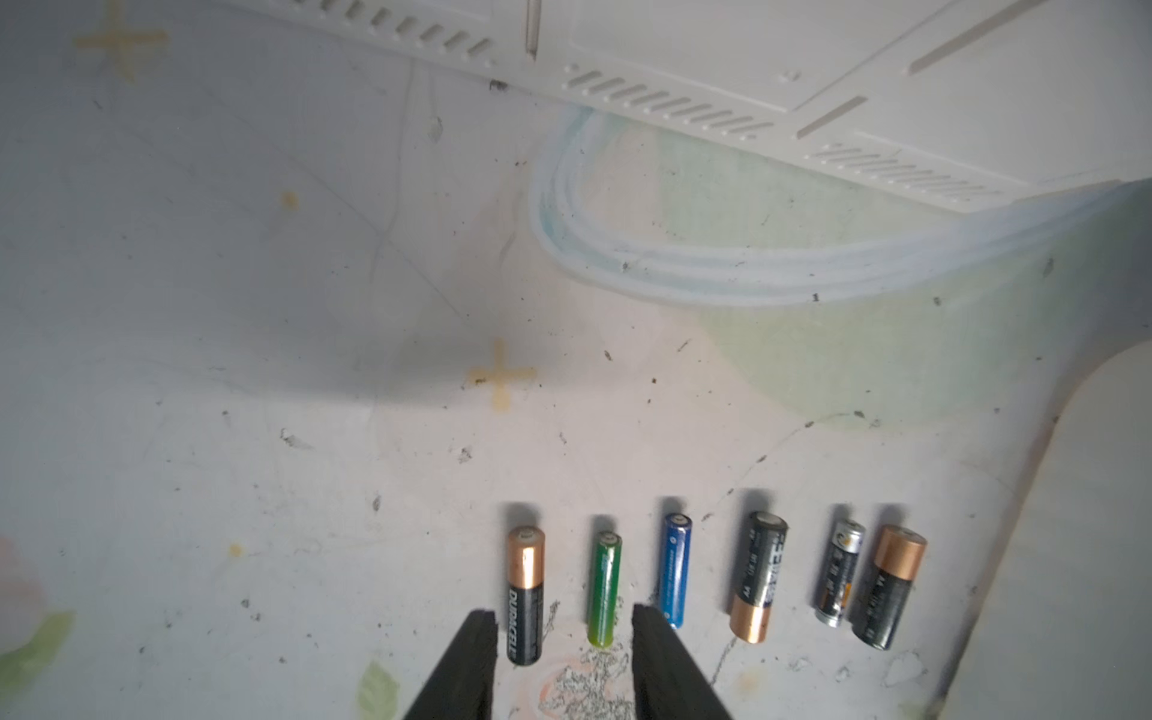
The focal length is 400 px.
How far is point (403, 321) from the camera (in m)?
0.136
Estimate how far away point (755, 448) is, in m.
0.159
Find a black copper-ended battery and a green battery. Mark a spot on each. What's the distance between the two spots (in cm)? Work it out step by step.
Black copper-ended battery: pixel (525, 538), depth ~ 14.8 cm
Green battery: pixel (605, 563), depth ~ 15.3 cm
Gap across the image ~ 3.2 cm
Depth gap = 15.3 - 14.8 = 0.5 cm
Straight-line distance = sqrt(gap across the image**2 + depth gap**2) = sqrt(3.2**2 + 0.5**2) = 3.2 cm
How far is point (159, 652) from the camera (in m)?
0.151
